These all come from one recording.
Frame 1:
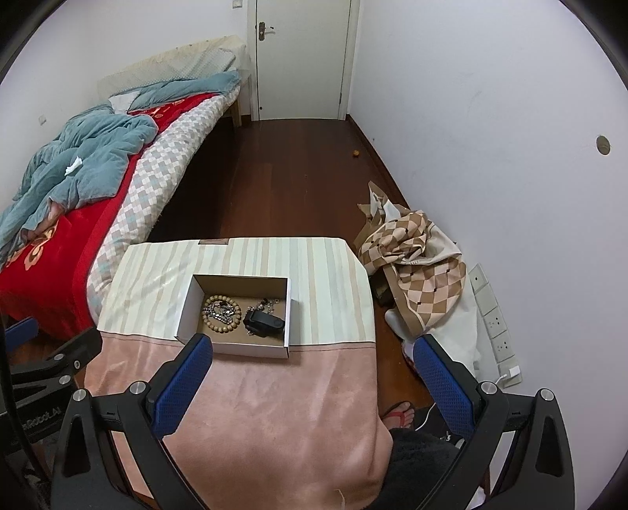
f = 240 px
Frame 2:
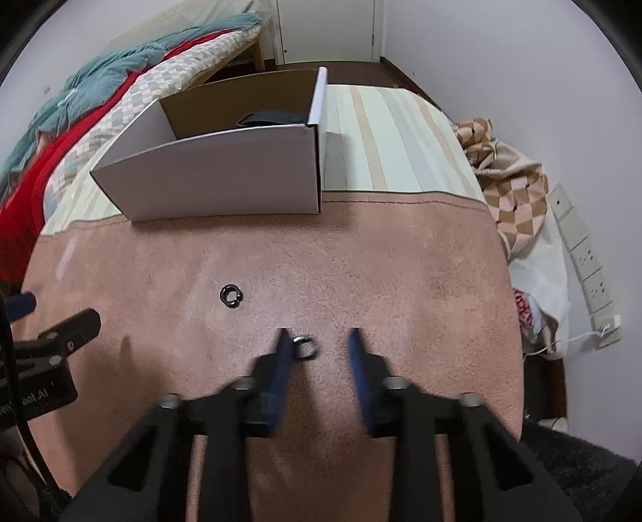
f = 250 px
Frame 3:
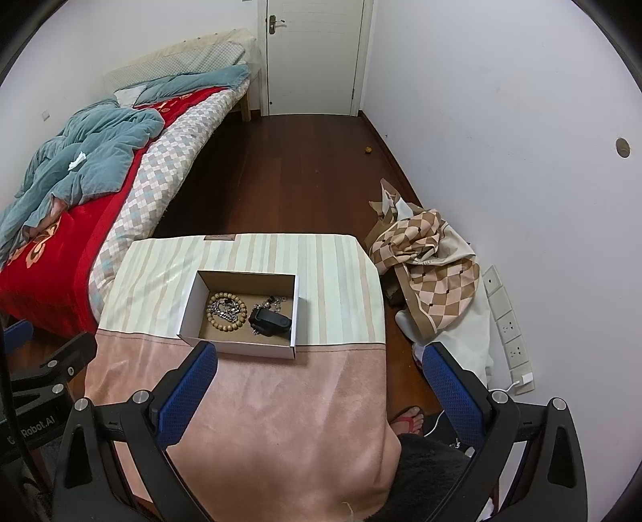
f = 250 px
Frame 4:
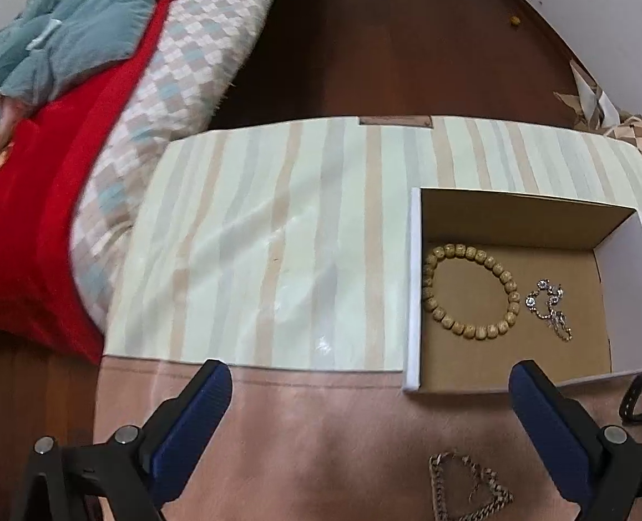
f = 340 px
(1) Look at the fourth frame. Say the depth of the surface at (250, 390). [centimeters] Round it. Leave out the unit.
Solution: 23
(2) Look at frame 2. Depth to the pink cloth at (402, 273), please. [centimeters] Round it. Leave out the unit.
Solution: 14
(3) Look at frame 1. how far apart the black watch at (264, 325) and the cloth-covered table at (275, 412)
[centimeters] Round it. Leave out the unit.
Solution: 14
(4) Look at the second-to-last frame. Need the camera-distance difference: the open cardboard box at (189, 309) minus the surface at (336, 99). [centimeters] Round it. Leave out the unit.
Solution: -153
